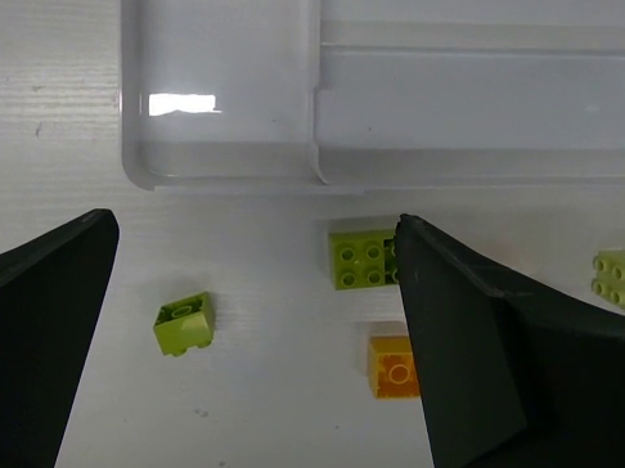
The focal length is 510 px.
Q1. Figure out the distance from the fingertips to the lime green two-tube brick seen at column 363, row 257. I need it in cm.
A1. 17.9

